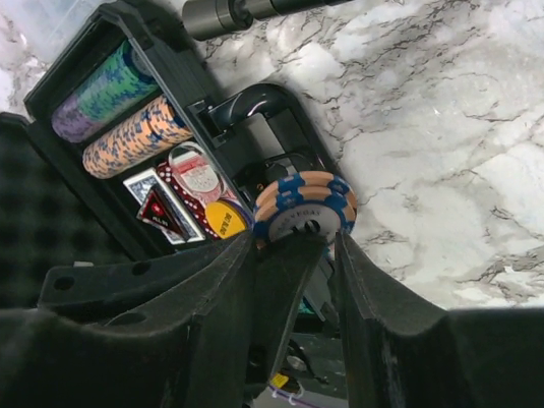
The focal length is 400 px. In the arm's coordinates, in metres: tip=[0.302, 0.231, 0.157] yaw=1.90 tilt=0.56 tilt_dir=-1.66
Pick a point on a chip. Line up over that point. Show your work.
Chip: pixel (315, 210)
Going straight down, the gripper lands at: (300, 237)
Error right in the image ≈ 0.004 m
Error up in the image ≈ 0.010 m
Image right, in the arm's axes = (cos(yaw), sin(yaw)) = (cos(1.90), sin(1.90)) = (-0.323, 0.946)
Image up, in the arm's axes = (-sin(yaw), cos(yaw)) = (-0.946, -0.323)
Move = error right × image right + error up × image up = 0.004 × (-0.323, 0.946) + 0.010 × (-0.946, -0.323) = (-0.011, 0.001) m
Goal = tip + move = (0.302, 0.231) + (-0.011, 0.001) = (0.291, 0.232) m
Length of the move = √((-0.011)² + 0.001²) = 0.011 m
Lined up before moving (within 0.02 m)? 0.011 < 0.02, so yes
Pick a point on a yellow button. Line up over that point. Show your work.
Yellow button: pixel (225, 218)
Going straight down, the gripper lands at: (300, 237)
Error right in the image ≈ -0.144 m
Error up in the image ≈ -0.134 m (measured parallel to the ground, though from here the point appears above the landing spot)
Image right, in the arm's axes = (cos(yaw), sin(yaw)) = (cos(1.90), sin(1.90)) = (-0.323, 0.946)
Image up, in the arm's axes = (-sin(yaw), cos(yaw)) = (-0.946, -0.323)
Move = error right × image right + error up × image up = -0.144 × (-0.323, 0.946) + (-0.134) × (-0.946, -0.323) = (0.173, -0.093) m
Goal = tip + move = (0.302, 0.231) + (0.173, -0.093) = (0.475, 0.138) m
Length of the move = √(0.173² + (-0.093)²) = 0.196 m
Lined up before moving (within 0.02 m)? 0.196 ≥ 0.02, so no
